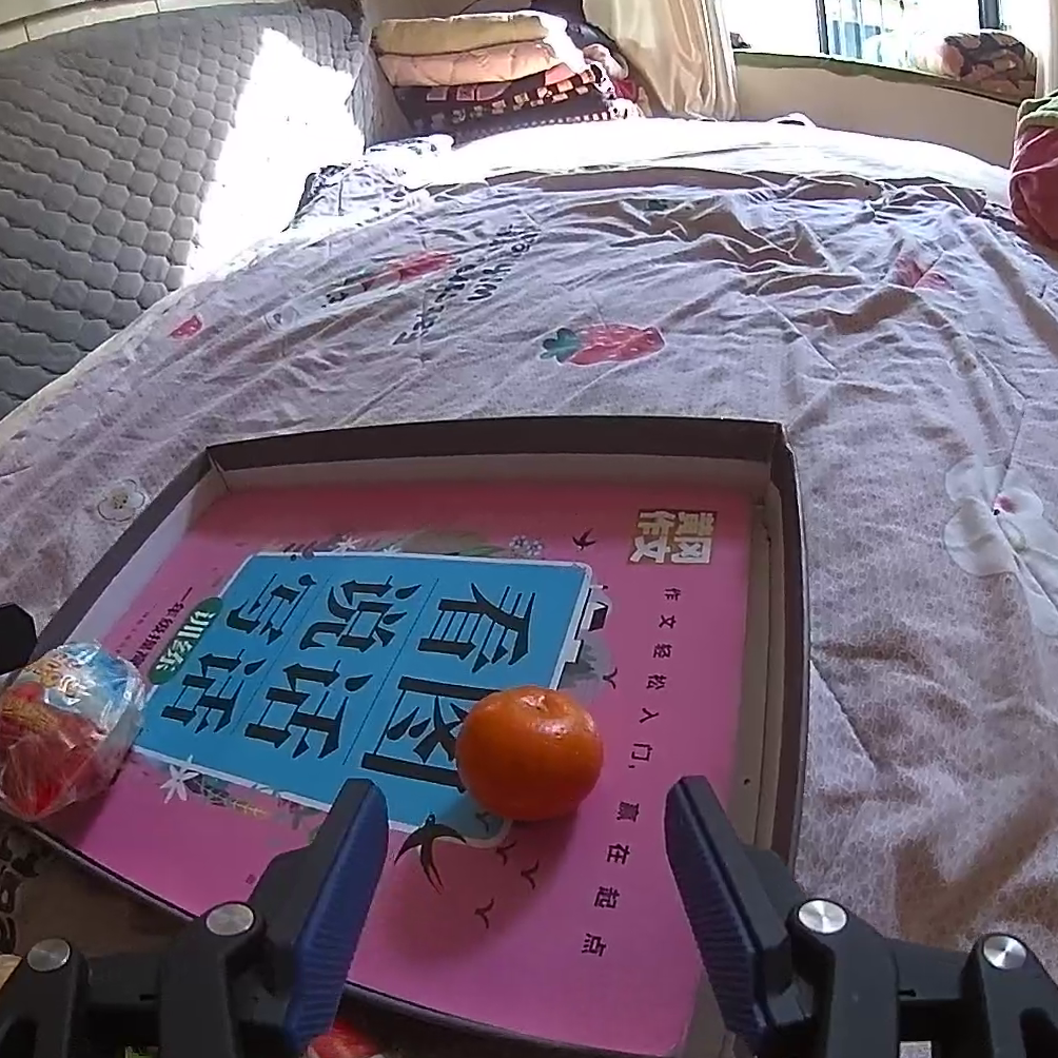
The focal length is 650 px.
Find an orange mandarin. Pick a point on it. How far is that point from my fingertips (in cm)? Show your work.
Where the fingertips would meet: pixel (536, 804), depth ~ 12.9 cm
Orange mandarin: pixel (531, 751), depth ~ 15.7 cm
Forward = object depth - fingertip depth = 15.7 - 12.9 = 2.8 cm
Right of the fingertips ~ -0.1 cm
Down from the fingertips ~ -0.6 cm
Distance = sqrt(forward**2 + right**2 + down**2) = sqrt(2.8**2 + (-0.1)**2 + (-0.6)**2) = 2.9 cm
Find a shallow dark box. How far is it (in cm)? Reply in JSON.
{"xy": [791, 562], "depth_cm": 19.2}
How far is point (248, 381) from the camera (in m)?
0.430
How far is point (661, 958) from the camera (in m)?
0.138
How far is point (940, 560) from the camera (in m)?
0.214
